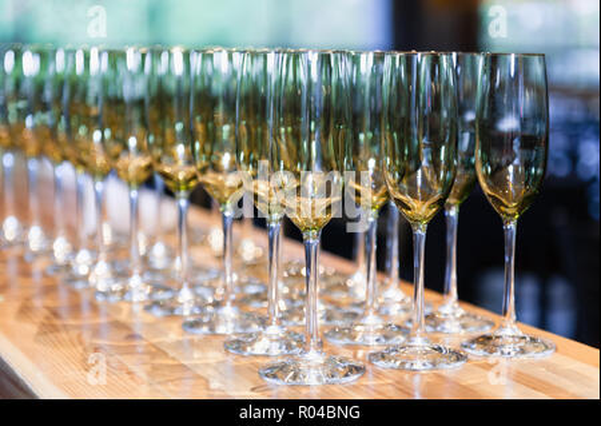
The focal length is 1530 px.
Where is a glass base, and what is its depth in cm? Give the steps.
Pixel: (313, 370)
Opposite edges: (259, 371), (363, 369)
Apparent span = √((363 − 259)² + (371 − 369)²) = 104 px
True span ≈ 7.0 cm
Distance from the camera = focal length × true span / apparent span = 1530 × 7.0 / 104 = 103.0 cm
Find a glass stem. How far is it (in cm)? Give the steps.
Pixel: (311, 294)
Opposite edges: (311, 233), (311, 354)
Apparent span = 354 − 233 = 121 px
True span ≈ 8.2 cm
Distance from the camera = focal length × true span / apparent span = 1530 × 8.2 / 121 = 103.7 cm
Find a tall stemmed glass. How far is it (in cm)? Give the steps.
Pixel: (313, 190)
Opposite edges: (313, 51), (313, 382)
Apparent span = 382 − 51 = 331 px
True span ≈ 21.8 cm
Distance from the camera = focal length × true span / apparent span = 1530 × 21.8 / 331 = 100.8 cm
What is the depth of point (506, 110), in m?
1.084
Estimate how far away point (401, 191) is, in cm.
104.3
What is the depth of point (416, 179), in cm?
103.5
